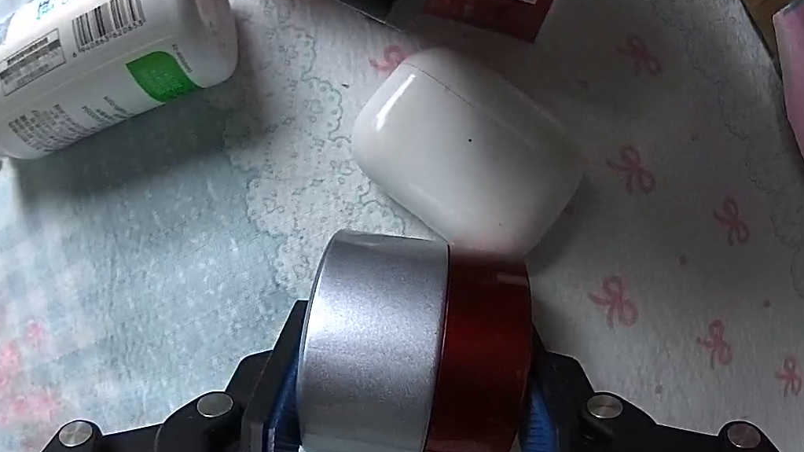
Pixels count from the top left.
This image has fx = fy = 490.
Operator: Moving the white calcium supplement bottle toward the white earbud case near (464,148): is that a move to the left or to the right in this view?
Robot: Right
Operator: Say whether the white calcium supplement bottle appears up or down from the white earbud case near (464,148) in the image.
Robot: Up
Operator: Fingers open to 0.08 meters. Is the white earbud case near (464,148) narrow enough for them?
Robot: Yes
